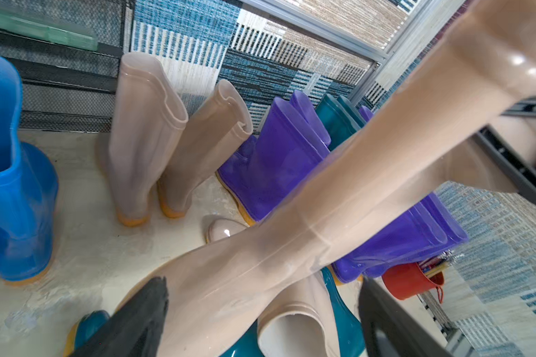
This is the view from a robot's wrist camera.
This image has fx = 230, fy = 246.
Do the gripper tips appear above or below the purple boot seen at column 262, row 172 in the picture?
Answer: Below
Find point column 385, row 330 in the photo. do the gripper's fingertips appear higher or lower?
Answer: Higher
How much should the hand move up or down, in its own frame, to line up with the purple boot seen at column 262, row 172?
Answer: Down by 17.0 cm
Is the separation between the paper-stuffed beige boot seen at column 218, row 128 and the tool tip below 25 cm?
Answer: No
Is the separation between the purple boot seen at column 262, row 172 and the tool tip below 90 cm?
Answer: Yes
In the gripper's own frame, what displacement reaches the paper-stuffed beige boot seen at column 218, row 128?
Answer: Left by 8.0 cm, then down by 5.3 cm, then forward by 32.4 cm
